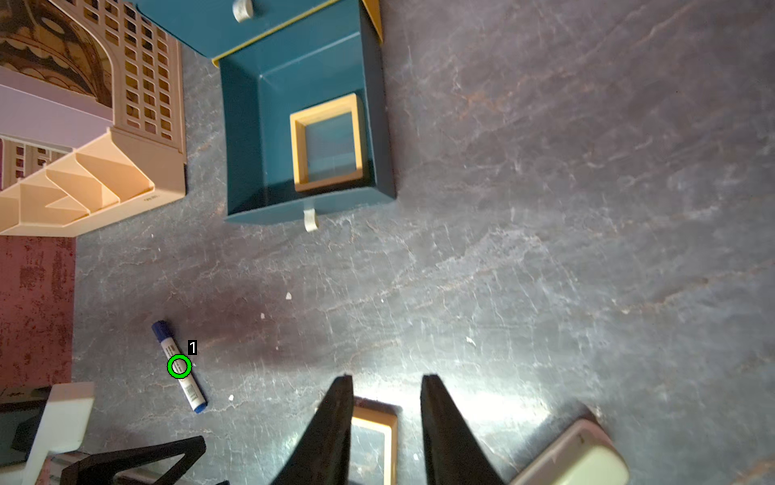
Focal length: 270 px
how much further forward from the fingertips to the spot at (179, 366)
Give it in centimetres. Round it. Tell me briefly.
21 cm along the approach axis.
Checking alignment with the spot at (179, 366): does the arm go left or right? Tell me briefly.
Left.
